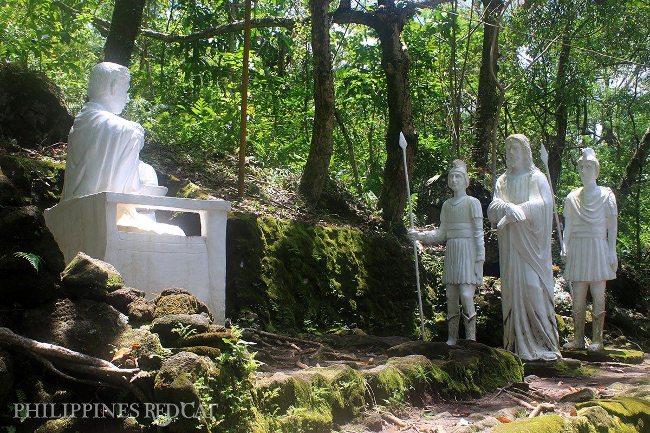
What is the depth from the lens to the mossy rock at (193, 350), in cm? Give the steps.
Edge pixels: (171, 347), (220, 354)
Actual size across the line of sight ≈ 28.2 cm
Size in pixels = √((220 - 171)² + (354 - 347)²) = 49 px
Focal length ≈ 590 px
Depth = focal length × actual size / size in pixels = 590 × 28.2 / 49 = 339.6 cm
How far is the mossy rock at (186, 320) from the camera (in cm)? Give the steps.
Edge pixels: (150, 330), (210, 324)
Actual size across the line of sight ≈ 36.2 cm
Size in pixels = √((210 - 150)² + (330 - 324)²) = 60 px
Depth = focal length × actual size / size in pixels = 590 × 36.2 / 60 = 356.0 cm
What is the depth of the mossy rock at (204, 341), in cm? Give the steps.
Edge pixels: (181, 342), (227, 346)
Actual size across the line of sight ≈ 27.2 cm
Size in pixels = √((227 - 181)² + (346 - 342)²) = 46 px
Depth = focal length × actual size / size in pixels = 590 × 27.2 / 46 = 348.9 cm
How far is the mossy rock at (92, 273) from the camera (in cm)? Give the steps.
Edge pixels: (60, 281), (124, 281)
Actual size across the line of sight ≈ 38.6 cm
Size in pixels = 124 - 60 = 64 px
Depth = focal length × actual size / size in pixels = 590 × 38.6 / 64 = 355.8 cm
